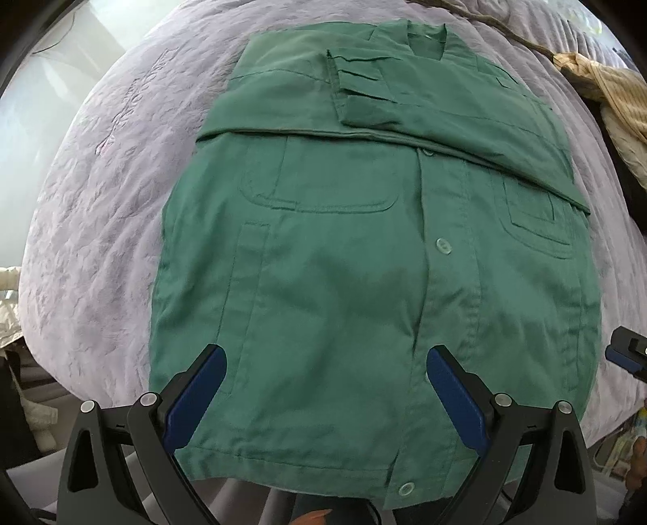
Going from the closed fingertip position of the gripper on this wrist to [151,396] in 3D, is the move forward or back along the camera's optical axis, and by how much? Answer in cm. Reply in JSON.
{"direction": "back", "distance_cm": 6.6}

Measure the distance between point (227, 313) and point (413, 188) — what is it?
0.630 feet

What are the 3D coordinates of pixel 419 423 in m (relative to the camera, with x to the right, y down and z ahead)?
(0.075, 0.117, 0.161)

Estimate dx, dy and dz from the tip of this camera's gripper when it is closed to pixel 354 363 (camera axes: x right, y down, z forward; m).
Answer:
(0.023, 0.031, 0.045)

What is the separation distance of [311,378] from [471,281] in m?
0.15

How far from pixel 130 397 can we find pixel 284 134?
1.021 feet

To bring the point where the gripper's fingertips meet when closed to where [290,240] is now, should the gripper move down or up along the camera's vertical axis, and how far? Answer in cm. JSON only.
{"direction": "up", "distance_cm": 6.1}

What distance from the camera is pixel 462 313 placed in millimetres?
179

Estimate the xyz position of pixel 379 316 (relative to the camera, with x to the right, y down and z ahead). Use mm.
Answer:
(42, 32, 181)

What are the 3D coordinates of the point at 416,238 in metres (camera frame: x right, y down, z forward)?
(0.076, -0.029, 0.194)

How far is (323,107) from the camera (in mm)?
220

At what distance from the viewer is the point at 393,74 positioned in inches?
8.75

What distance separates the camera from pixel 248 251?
19.0cm

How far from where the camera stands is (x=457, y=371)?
0.280 feet

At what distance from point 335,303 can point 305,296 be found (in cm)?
2.2

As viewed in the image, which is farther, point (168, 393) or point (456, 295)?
point (456, 295)

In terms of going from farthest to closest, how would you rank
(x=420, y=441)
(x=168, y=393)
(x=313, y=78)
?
(x=313, y=78) → (x=420, y=441) → (x=168, y=393)

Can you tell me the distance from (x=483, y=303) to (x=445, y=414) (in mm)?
98

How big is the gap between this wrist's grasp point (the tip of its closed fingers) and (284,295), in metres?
0.06

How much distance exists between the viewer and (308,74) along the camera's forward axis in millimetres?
218

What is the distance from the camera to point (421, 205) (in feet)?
0.67

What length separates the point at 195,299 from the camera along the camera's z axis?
7.14 inches

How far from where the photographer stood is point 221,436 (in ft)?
0.52

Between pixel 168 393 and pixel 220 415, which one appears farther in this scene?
pixel 220 415

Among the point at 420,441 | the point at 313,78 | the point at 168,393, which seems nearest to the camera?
the point at 168,393

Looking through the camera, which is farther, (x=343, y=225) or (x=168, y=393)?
(x=343, y=225)

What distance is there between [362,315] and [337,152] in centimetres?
14.8
